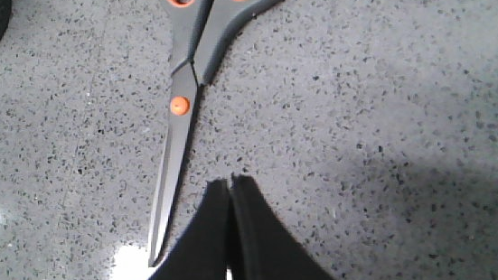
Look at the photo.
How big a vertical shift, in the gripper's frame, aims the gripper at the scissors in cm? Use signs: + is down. -2.3
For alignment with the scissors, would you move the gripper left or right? left
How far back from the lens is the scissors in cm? 24.2
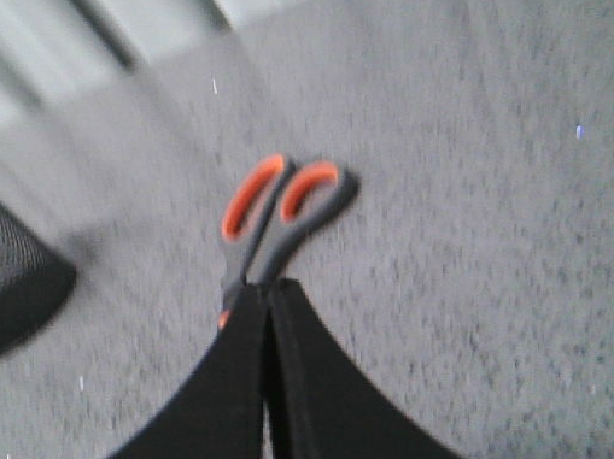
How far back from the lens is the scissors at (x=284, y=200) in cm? 32.6
